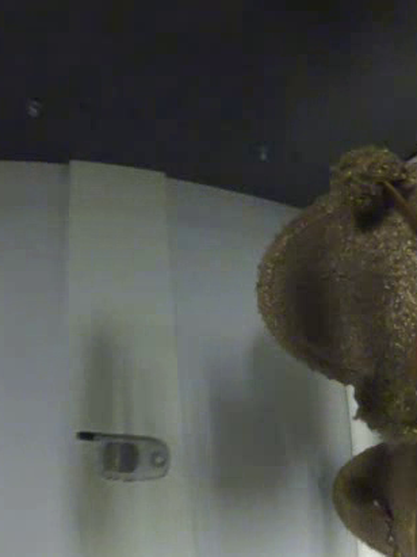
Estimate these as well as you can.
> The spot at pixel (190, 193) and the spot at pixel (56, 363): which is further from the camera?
The spot at pixel (190, 193) is the farther one.
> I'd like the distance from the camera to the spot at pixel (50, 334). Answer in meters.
Approximately 0.223 m.
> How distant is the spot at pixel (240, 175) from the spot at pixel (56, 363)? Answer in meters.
Straight line: 0.187 m.
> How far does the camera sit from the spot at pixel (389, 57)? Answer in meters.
Approximately 0.191 m.
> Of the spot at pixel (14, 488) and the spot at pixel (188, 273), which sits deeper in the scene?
The spot at pixel (188, 273) is the more distant one.
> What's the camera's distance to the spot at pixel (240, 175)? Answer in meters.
About 0.308 m.
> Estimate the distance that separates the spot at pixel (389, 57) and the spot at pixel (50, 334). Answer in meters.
0.249 m
